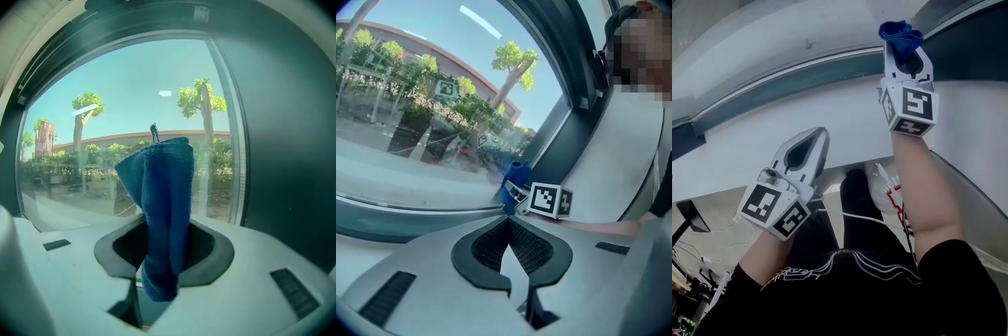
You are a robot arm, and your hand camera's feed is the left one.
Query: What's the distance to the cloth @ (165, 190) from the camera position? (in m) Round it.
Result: Estimated at 0.08 metres.
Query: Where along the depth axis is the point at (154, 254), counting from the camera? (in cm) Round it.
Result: 7 centimetres.
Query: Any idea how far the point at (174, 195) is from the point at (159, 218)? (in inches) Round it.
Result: Approximately 1 inch.
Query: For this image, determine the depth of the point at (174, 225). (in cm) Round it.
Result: Its depth is about 7 centimetres.
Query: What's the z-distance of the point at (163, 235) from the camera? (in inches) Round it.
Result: I'd estimate 3 inches.
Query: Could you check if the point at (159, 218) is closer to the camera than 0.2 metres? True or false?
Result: True
